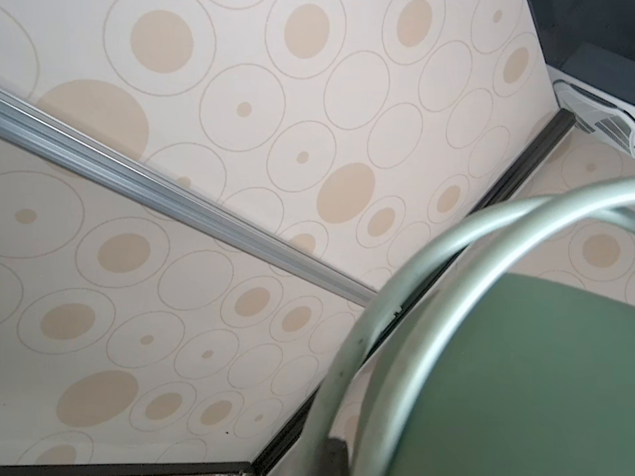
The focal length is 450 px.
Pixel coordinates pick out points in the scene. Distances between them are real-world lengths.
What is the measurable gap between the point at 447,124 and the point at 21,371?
26.67 inches

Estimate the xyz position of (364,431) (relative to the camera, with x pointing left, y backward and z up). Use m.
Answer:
(-0.009, -0.083, -0.033)

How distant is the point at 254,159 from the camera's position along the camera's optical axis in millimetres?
577

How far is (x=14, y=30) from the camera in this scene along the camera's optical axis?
1.291 feet

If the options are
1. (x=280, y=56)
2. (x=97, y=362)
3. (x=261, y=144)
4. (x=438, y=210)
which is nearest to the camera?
(x=280, y=56)

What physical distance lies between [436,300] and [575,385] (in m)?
0.025

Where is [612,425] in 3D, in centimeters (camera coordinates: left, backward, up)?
(-4.5, -6.5, -2.6)

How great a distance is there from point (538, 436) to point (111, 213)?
543 mm

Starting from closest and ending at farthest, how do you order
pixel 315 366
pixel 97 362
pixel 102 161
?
1. pixel 102 161
2. pixel 97 362
3. pixel 315 366

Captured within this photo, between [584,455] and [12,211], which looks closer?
[584,455]

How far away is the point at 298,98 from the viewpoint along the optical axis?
554mm

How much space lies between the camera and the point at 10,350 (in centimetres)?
58.1

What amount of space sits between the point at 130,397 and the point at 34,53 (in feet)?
1.640

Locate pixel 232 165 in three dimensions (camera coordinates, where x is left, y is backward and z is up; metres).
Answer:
(0.104, -0.567, 0.087)

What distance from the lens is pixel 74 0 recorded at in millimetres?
399

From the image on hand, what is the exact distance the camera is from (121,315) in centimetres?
63.1

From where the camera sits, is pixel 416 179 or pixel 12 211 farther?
pixel 416 179

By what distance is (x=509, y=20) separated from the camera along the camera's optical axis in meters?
0.640

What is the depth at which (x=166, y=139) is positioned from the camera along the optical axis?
51.0 cm

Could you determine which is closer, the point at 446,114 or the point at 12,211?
the point at 12,211

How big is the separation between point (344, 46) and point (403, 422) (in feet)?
1.737

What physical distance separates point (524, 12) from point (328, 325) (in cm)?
61.2

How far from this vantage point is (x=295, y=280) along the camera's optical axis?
757 millimetres
